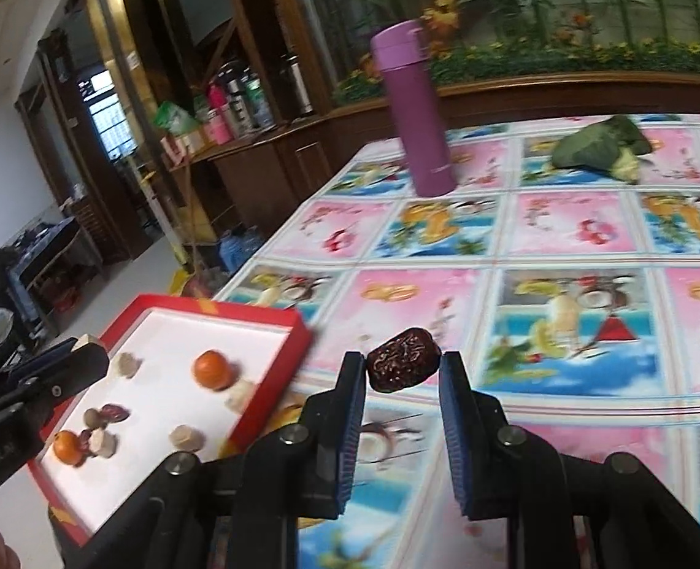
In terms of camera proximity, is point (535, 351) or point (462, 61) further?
point (462, 61)

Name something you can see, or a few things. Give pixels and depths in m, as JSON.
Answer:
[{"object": "bright fruit-print tablecloth", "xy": [588, 258], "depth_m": 0.277}]

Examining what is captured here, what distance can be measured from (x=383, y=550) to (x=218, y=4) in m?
5.217

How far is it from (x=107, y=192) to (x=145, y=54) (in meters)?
1.952

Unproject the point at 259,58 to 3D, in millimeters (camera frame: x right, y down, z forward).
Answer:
(-418, -949, 1375)

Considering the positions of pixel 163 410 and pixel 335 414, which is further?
pixel 163 410

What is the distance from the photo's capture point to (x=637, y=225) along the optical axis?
0.932 feet

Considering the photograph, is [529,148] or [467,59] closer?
[529,148]

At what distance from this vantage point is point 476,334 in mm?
264

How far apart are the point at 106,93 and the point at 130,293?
3.477 m

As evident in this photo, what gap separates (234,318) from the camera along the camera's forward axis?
0.355 metres

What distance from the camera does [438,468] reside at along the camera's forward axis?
19.3 cm

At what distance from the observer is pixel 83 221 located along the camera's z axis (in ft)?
10.519

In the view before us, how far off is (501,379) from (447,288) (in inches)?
4.29

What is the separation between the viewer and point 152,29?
61.93 inches

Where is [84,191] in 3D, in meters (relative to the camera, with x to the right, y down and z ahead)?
(-2.748, -0.894, 3.077)

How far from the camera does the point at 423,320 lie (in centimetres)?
29.7

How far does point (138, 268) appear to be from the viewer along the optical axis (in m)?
3.044
